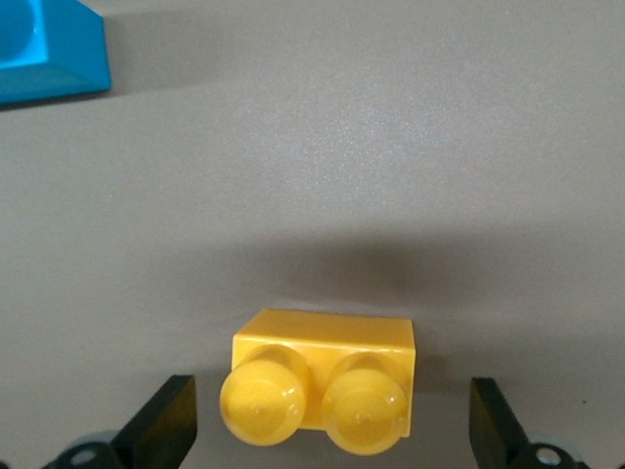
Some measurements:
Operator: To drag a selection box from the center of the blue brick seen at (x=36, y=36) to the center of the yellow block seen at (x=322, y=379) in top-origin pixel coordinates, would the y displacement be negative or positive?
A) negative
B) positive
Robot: B
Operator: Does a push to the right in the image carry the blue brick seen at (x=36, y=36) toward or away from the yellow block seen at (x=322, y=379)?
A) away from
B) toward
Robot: B
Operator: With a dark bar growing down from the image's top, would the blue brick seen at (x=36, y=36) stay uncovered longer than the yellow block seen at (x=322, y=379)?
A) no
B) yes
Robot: A
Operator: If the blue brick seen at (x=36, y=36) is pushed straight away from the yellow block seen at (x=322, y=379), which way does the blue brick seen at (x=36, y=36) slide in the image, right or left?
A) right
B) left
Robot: B
